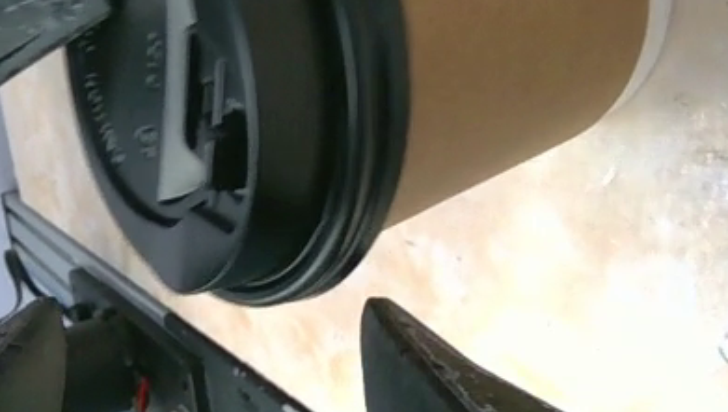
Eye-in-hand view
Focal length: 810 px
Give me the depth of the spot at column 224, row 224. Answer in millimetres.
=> 118 millimetres.
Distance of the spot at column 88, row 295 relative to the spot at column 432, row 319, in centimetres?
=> 34.8 centimetres.
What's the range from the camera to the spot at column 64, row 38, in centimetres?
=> 14.7 centimetres.
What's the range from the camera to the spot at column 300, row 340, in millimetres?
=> 334 millimetres.
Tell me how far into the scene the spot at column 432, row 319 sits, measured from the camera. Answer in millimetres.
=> 260 millimetres.
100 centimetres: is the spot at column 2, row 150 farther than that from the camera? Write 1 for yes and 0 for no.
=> 0
